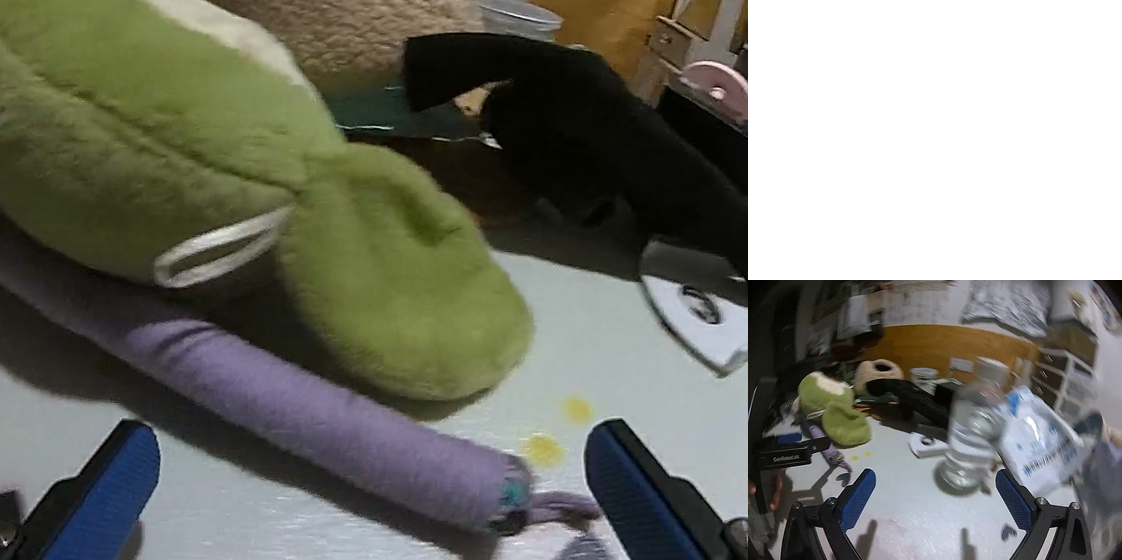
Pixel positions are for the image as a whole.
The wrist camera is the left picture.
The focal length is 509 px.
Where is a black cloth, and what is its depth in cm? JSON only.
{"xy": [604, 144], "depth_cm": 23.0}
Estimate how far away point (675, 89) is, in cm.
25.8
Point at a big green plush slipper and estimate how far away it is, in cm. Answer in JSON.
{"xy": [198, 177], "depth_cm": 11.9}
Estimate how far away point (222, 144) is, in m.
0.122
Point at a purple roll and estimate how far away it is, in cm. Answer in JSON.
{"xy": [306, 417], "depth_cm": 13.7}
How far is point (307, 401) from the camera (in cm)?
13.9
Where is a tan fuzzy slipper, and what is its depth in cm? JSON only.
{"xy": [348, 0], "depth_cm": 23.6}
